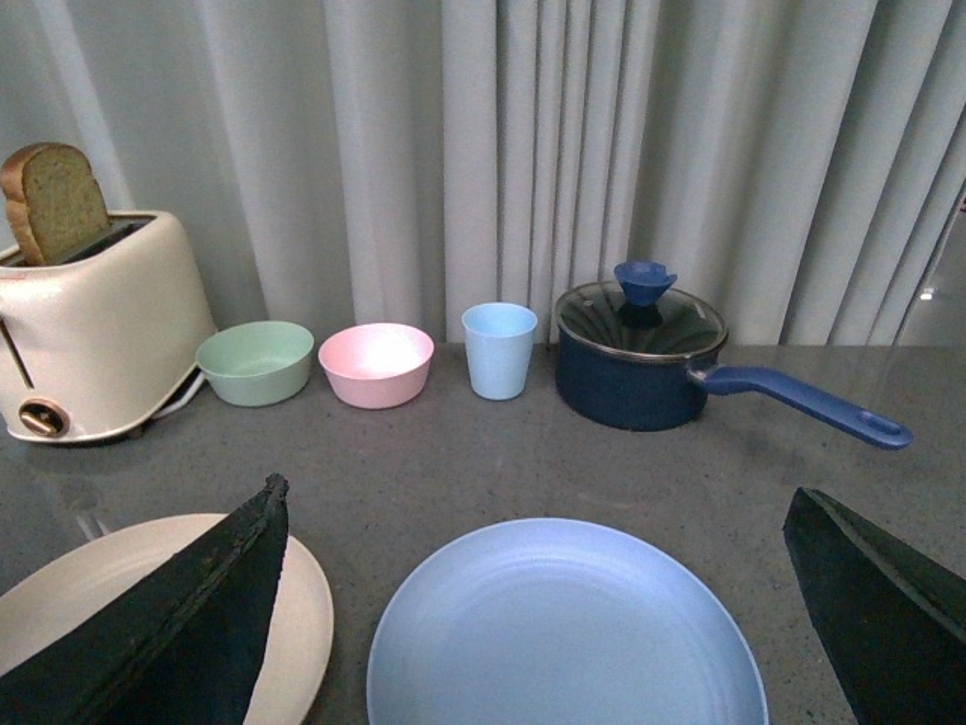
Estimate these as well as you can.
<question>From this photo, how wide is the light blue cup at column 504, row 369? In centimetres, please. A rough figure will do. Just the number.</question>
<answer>6</answer>
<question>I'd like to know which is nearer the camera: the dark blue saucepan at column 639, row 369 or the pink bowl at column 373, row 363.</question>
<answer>dark blue saucepan</answer>
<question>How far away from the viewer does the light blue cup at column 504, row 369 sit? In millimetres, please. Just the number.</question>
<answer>594</answer>
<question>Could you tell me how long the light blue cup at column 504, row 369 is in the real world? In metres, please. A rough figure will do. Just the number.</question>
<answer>0.10</answer>
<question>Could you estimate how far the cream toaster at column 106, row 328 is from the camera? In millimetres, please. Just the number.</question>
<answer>502</answer>
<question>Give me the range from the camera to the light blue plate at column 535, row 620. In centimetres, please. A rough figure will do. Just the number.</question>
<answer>39</answer>
